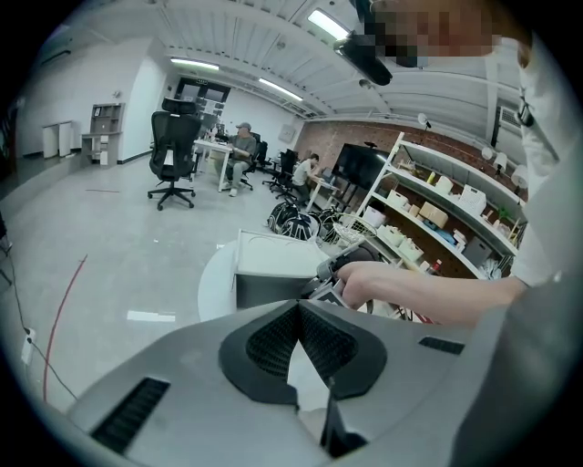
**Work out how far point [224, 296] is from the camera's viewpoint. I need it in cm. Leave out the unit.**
24.7

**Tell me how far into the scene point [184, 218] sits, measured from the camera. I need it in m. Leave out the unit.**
1.268

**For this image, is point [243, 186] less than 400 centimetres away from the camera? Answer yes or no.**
yes

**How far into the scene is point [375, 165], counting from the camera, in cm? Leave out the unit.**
181.6

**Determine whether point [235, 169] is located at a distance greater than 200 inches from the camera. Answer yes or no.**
no

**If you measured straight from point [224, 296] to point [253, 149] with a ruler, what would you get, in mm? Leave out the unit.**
2549

